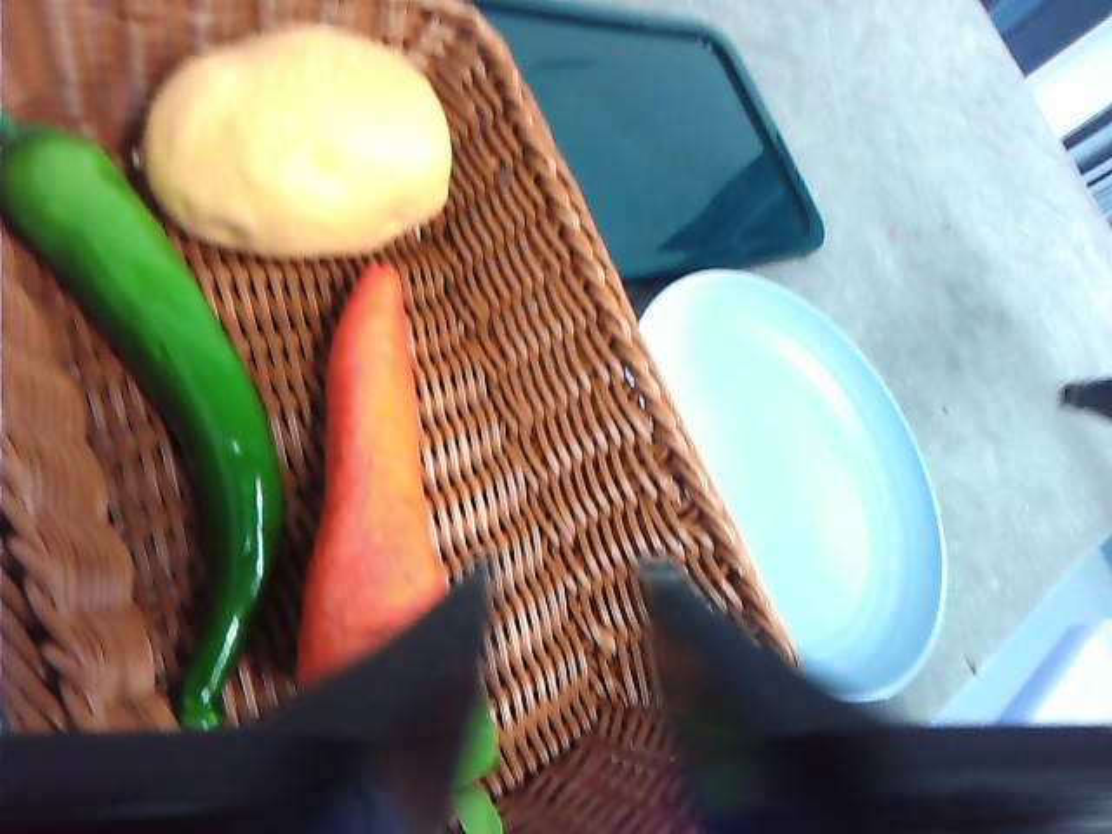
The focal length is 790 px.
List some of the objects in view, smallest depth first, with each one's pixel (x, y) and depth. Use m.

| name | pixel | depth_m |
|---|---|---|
| green chili pepper | [59, 190] | 0.203 |
| orange carrot | [376, 569] | 0.214 |
| yellow potato | [301, 141] | 0.223 |
| brown wicker basket | [556, 457] | 0.286 |
| light blue plate | [824, 478] | 0.404 |
| dark green tray | [680, 164] | 0.441 |

